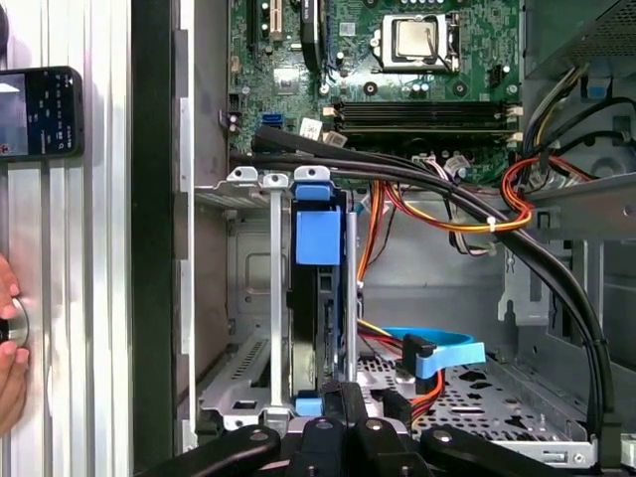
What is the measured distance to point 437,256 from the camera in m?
0.345

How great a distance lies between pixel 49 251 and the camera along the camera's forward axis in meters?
0.356

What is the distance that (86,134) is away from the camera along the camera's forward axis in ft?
1.154

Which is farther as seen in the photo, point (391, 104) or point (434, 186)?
point (391, 104)

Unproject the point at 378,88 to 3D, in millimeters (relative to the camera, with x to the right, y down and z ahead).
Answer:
(50, -129, 327)

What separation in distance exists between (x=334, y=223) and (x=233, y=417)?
108 mm

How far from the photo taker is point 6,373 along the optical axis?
12.92 inches

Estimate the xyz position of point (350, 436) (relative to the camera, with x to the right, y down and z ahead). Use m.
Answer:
(0.010, 0.059, 0.119)

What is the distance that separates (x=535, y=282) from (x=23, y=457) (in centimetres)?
46.7

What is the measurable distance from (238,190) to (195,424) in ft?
0.390

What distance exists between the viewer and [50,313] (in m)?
0.357

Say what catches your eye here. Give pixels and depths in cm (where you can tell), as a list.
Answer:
- disk (317, 297): 19.6 cm
- cables (444, 225)
- metal drive cage (248, 328): 34.5 cm
- green circuit board (397, 71): 32.4 cm

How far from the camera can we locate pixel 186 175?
0.599ft

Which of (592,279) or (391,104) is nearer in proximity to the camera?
(592,279)

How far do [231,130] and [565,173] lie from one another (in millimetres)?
271

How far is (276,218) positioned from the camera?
19.5 centimetres

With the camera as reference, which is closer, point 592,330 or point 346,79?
point 592,330

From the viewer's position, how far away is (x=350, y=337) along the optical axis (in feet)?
0.663
